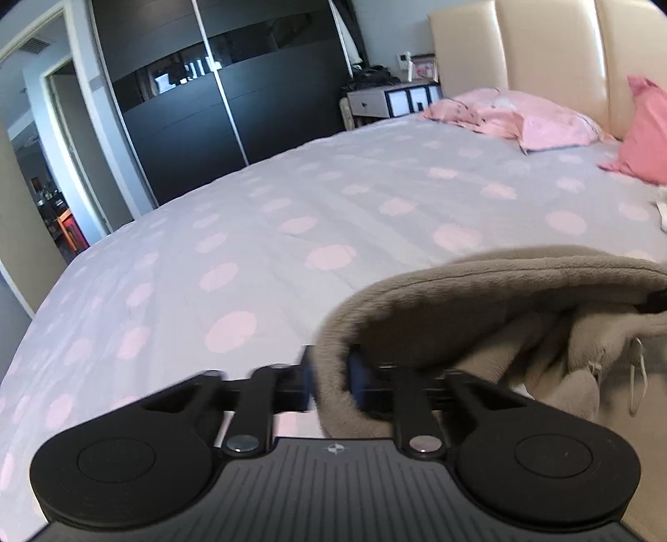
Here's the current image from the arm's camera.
Of the bed cover at <292, 209> and the black wardrobe at <188, 104>, the one with the larger depth is the black wardrobe.
The cream headboard at <542, 50> has a depth from the camera of 72 cm.
Looking through the camera, the nightstand at <375, 104> is about 147 cm away.
Of point <289, 210> and point <286, 30>, nearest the camera position is point <289, 210>.
